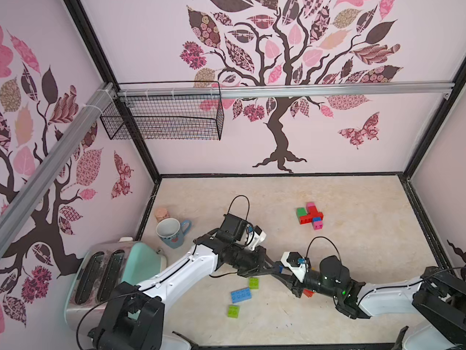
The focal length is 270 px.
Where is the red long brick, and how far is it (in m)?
(304, 219), 1.061 m
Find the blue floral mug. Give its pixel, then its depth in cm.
(170, 231), 97.9 cm
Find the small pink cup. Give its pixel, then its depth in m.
(161, 213), 0.956 m
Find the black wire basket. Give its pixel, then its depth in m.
(155, 107), 0.940 m
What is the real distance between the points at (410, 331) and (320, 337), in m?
0.27
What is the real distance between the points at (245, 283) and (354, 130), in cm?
75.8
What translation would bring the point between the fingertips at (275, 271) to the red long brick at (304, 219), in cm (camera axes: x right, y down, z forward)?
11.8, -13.6, 26.0
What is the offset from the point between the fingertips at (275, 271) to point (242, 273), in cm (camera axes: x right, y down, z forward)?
-9.4, -0.7, -4.5
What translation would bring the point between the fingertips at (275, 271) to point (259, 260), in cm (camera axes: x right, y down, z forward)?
-4.4, -5.1, -8.3
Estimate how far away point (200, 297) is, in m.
0.89
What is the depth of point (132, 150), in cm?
109.0
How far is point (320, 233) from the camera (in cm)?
103.6
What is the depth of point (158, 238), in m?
0.93
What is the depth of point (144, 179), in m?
1.19
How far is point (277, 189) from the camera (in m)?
1.19
